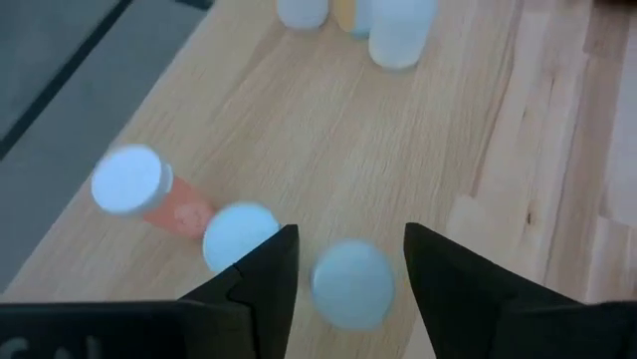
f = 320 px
distance from camera to the blue-capped bottle at pixel (350, 282) (m):
0.097
point (520, 106) camera distance (m):
0.353
point (118, 59) camera range (m):
1.472
point (66, 247) camera distance (m):
0.172
camera-to-point (295, 345) distance (m):
0.149
distant one of point (361, 27), point (477, 246):
point (477, 246)
